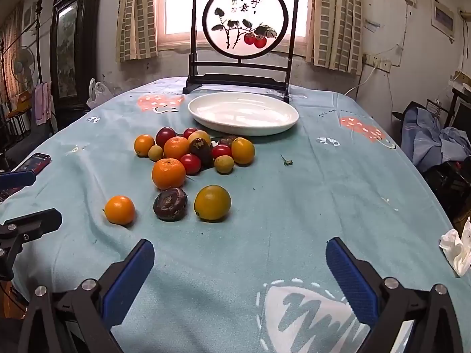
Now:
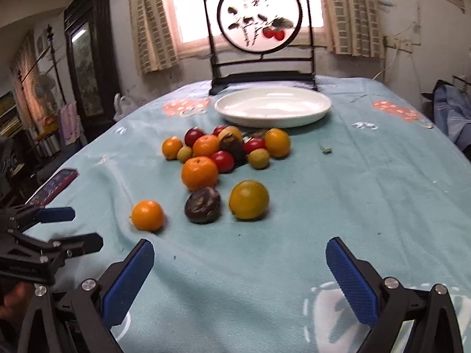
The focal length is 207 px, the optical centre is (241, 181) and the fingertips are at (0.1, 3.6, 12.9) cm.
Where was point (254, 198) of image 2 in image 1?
[217, 201]
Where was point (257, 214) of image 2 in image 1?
[218, 216]
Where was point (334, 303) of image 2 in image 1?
[282, 298]
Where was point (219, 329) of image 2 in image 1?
[185, 315]
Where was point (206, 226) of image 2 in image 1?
[172, 224]
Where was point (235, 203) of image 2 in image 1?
[200, 205]
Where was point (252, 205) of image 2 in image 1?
[215, 208]
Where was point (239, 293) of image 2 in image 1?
[202, 284]
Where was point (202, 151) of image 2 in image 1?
[172, 151]
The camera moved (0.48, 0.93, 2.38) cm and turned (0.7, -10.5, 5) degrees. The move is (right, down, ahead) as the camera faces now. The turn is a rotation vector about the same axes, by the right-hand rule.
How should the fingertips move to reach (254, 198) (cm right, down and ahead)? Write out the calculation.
Same point in image 1: (217, 201)
Lens distortion: small
Without the rotation = (217, 201) rotated by (-0.7, 10.5, -5) degrees = (257, 204)
Shift in y = 204 - 198 = 6 px, too small to triangulate
Depth ≈ 19.3 cm
Right of the camera = (x - centre x) * depth / focal length = (254 - 241) * 19.3 / 207 = 1.2 cm
Down from the camera = (y - centre y) * depth / focal length = (198 - 181) * 19.3 / 207 = 1.6 cm
Offset = (right, down, depth) - fingertips = (1.2, 1.6, 19.3) - (0.1, 3.6, 12.9) = (1.1, -2.0, 6.4) cm
Is that point where the fingertips would close? no
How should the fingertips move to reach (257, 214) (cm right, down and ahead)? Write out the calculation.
Same point in image 1: (218, 216)
Lens distortion: small
Without the rotation = (218, 216) rotated by (-0.7, 10.5, -5) degrees = (259, 219)
Shift in y = 219 - 214 = 5 px, too small to triangulate
Depth ≈ 19.7 cm
Right of the camera = (x - centre x) * depth / focal length = (257 - 241) * 19.7 / 207 = 1.5 cm
Down from the camera = (y - centre y) * depth / focal length = (214 - 181) * 19.7 / 207 = 3.1 cm
Offset = (right, down, depth) - fingertips = (1.5, 3.1, 19.7) - (0.1, 3.6, 12.9) = (1.4, -0.5, 6.8) cm
Is that point where the fingertips would close? no
